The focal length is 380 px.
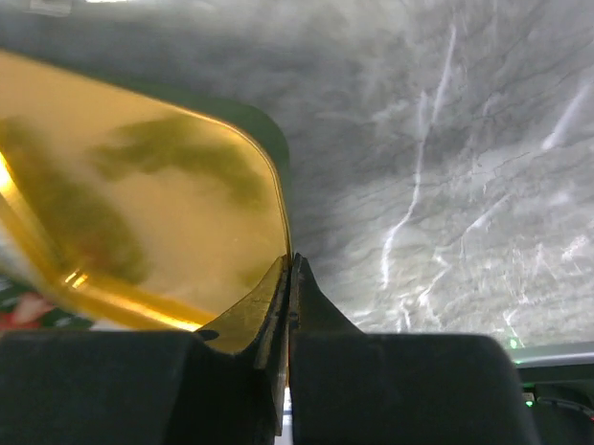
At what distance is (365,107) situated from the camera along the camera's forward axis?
13.7 cm

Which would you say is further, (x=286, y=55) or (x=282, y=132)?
(x=282, y=132)

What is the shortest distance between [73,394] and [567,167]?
0.164 m

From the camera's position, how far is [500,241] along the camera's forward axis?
168 millimetres

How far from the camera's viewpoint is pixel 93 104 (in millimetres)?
154

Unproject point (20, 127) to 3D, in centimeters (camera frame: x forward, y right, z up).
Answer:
(17.2, -12.6, 4.3)

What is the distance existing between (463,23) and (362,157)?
58 mm

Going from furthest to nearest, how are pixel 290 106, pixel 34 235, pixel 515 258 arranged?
1. pixel 34 235
2. pixel 515 258
3. pixel 290 106

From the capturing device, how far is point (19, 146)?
0.594 feet

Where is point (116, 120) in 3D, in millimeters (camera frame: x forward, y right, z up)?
(157, -75, 43)

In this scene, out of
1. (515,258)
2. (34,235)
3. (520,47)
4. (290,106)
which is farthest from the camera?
(34,235)

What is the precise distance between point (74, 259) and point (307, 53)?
19.9cm

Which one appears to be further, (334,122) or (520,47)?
(334,122)

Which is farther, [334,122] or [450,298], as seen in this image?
[450,298]

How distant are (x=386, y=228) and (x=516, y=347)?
124 mm

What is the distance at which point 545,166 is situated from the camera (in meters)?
0.139

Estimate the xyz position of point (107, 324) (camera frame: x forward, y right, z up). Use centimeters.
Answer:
(28.7, -14.3, -7.8)

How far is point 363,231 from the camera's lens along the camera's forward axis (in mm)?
179

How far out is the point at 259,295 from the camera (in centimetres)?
10.4

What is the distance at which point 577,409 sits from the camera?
8.61 inches

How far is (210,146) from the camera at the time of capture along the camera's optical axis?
0.153m

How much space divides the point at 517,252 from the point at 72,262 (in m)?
0.255

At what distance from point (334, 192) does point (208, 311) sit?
122 mm
